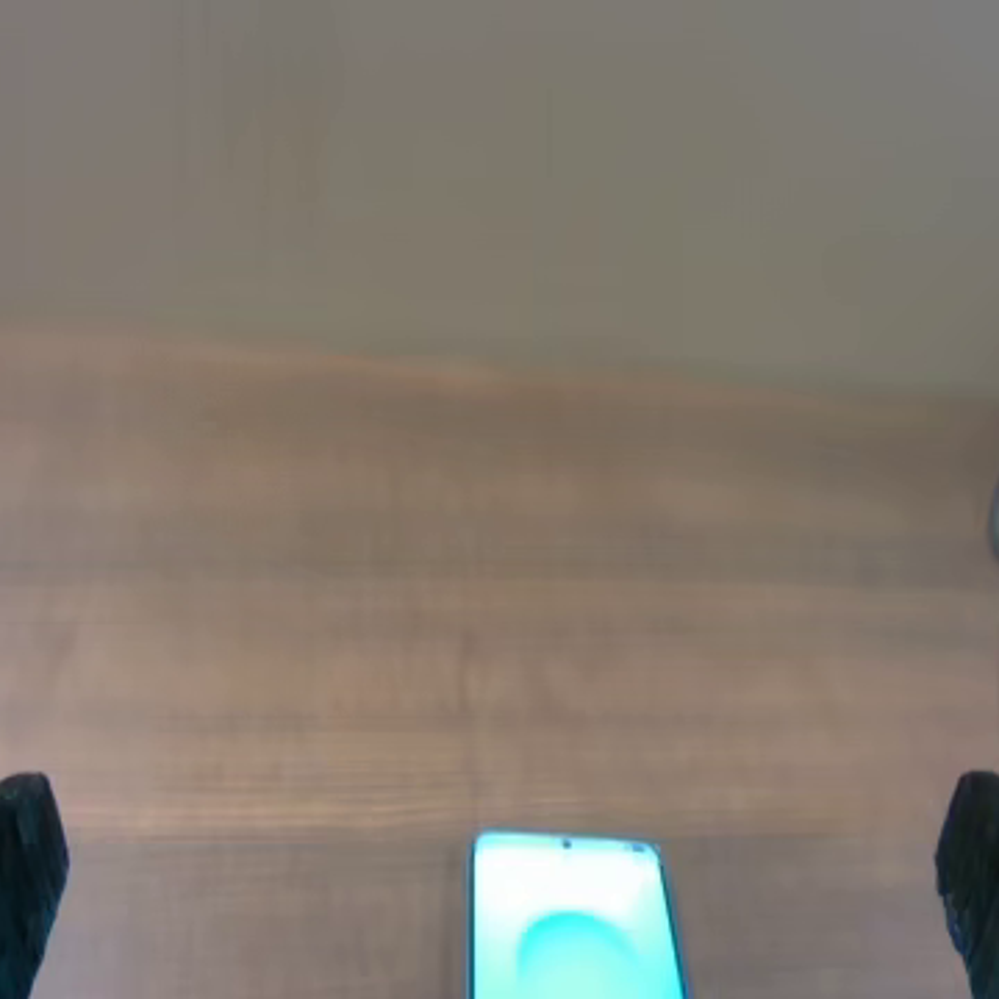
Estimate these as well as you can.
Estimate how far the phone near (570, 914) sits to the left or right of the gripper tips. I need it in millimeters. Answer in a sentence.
Centering the tool tip on the phone near (570, 914) calls for a sideways translation of 21 mm right.
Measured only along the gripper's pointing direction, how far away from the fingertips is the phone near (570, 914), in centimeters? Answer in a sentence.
The forward offset of the phone near (570, 914) from the gripper's fingertips along the tool axis is 13.4 cm.
